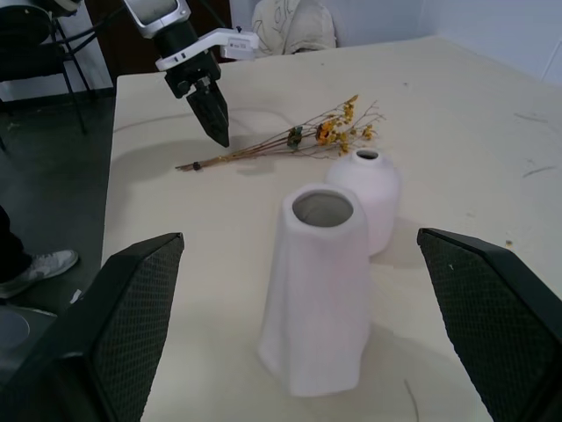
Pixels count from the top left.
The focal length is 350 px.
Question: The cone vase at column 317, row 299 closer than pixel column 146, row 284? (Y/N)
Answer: N

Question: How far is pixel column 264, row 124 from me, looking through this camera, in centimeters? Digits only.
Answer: 53.5

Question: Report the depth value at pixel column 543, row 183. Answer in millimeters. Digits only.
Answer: 427

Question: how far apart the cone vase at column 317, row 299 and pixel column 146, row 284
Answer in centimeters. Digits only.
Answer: 13.5

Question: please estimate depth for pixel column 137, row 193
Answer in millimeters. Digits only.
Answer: 419

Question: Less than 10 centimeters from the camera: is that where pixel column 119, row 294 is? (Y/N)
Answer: Y

